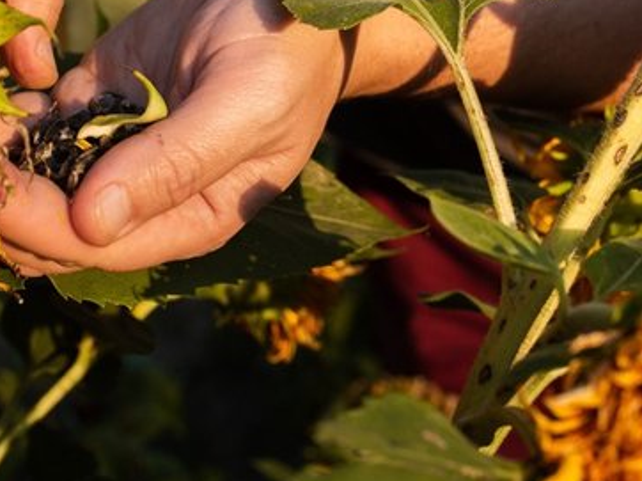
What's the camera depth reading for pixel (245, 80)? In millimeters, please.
756
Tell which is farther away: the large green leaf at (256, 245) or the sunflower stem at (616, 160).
large green leaf
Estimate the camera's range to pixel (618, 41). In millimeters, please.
928
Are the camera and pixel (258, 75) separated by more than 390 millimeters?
yes
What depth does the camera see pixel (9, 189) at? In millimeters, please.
723
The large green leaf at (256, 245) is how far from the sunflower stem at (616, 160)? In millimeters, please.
167
